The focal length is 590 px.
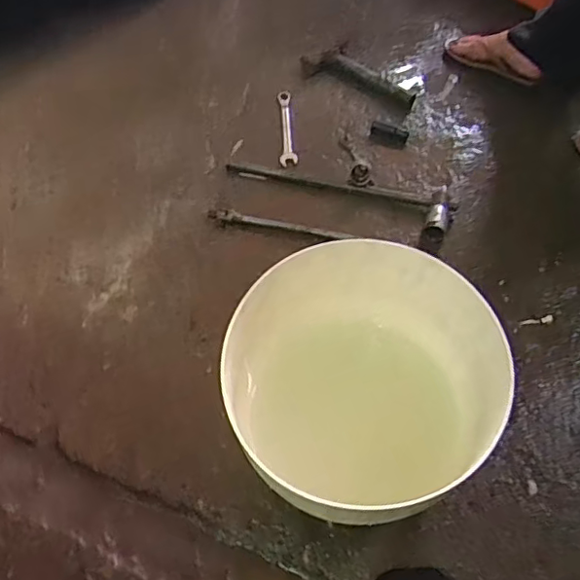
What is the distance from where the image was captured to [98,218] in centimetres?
109.6

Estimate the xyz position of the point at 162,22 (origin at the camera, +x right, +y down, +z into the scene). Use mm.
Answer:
(-287, -599, 1329)

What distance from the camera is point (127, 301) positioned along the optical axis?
1.011 meters

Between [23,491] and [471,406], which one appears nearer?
[471,406]

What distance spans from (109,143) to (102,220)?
0.610ft

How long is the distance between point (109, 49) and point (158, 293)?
2.011 feet

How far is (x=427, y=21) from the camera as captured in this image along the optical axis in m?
1.283

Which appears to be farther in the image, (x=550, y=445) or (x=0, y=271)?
(x=0, y=271)

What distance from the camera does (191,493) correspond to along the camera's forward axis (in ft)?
2.771

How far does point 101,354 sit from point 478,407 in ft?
1.921

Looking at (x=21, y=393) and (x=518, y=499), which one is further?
(x=21, y=393)

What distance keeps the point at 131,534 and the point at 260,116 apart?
0.803m

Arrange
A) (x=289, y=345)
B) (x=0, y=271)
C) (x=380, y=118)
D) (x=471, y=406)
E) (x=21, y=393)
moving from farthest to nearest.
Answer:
(x=380, y=118) > (x=0, y=271) > (x=21, y=393) > (x=289, y=345) > (x=471, y=406)

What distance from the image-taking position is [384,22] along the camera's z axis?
1.255m

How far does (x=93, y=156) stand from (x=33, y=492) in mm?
636

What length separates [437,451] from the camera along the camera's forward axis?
0.790 m

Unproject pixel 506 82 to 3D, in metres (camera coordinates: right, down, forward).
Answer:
(0.440, -0.422, 1.205)

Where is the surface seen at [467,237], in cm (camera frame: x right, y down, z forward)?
(30.8, -9.0, 102.9)

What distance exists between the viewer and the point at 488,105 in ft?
4.185

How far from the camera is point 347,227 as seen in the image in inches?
43.13

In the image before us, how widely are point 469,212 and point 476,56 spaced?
349 mm

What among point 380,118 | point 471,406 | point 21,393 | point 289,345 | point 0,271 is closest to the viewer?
point 471,406

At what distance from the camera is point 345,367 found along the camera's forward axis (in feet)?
2.727
